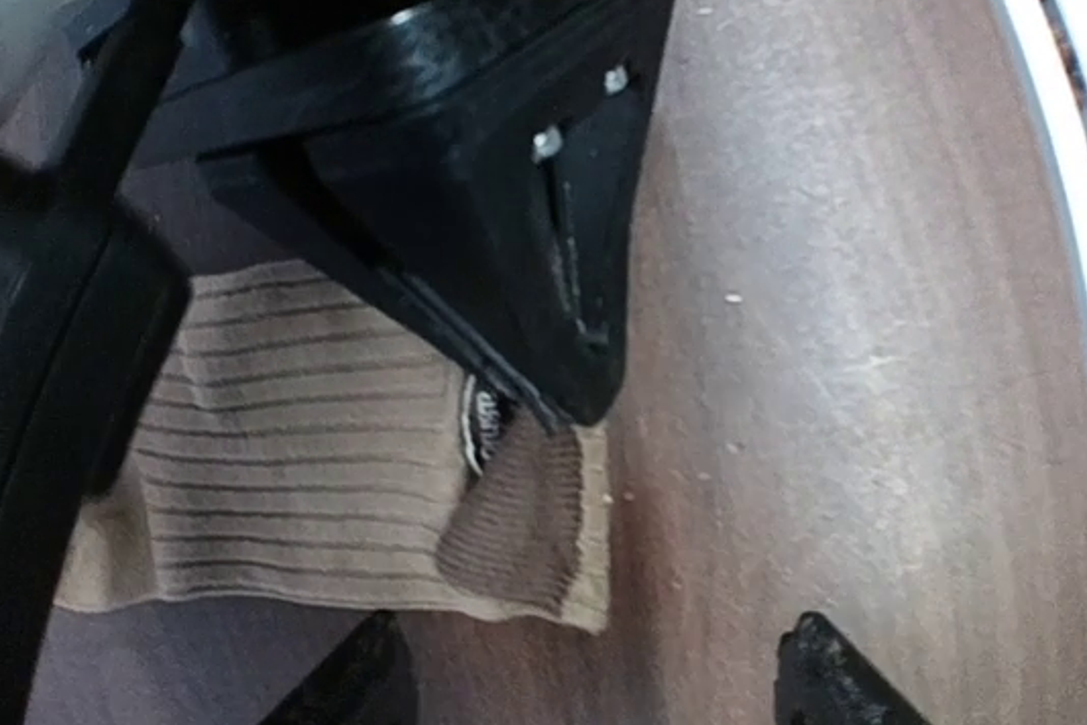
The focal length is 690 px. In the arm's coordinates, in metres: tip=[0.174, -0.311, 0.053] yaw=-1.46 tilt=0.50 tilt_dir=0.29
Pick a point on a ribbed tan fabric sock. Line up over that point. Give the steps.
Ribbed tan fabric sock: pixel (296, 469)
Going straight down, the gripper lands at: (615, 559)
Offset right in the picture ~ -0.074 m
Offset up in the picture ~ 0.016 m
Picture right, in the arm's axes = (cos(yaw), sin(yaw)) = (cos(-1.46), sin(-1.46)) = (0.111, -0.994)
Picture up, in the arm's axes = (-sin(yaw), cos(yaw)) = (0.994, 0.111)
Move = offset right * picture right + offset up * picture up = -0.074 * (0.111, -0.994) + 0.016 * (0.994, 0.111) = (0.008, 0.075) m
Target = tip + move = (0.174, -0.311) + (0.008, 0.075) = (0.182, -0.236) m
Distance to move = sqrt(0.008**2 + 0.075**2) = 0.075 m
Lined up to begin with (within 0.02 m)? 0.075 >= 0.02, so no
